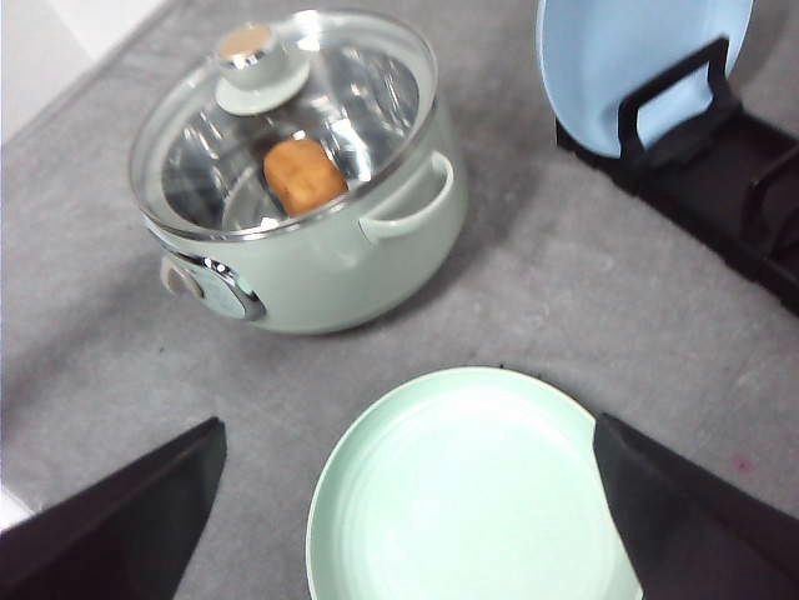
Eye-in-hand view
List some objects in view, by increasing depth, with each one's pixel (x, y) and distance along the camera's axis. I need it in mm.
1. light green plate: [473, 483], 363 mm
2. orange food item: [301, 173], 439 mm
3. light blue plate: [592, 54], 442 mm
4. black dish rack: [727, 175], 449 mm
5. light green pot: [371, 93], 474 mm
6. glass pot lid: [362, 85], 474 mm

